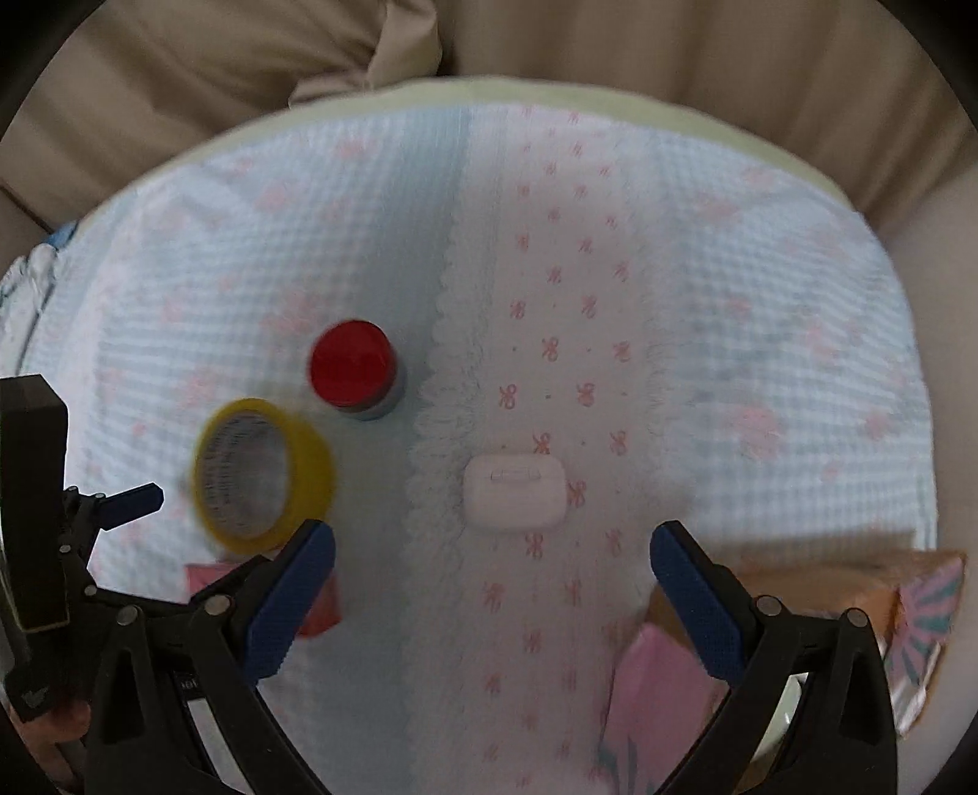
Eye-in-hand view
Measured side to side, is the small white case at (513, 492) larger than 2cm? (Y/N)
Y

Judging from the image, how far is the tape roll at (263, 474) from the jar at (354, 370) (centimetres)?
10.2cm

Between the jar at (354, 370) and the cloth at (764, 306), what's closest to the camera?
the jar

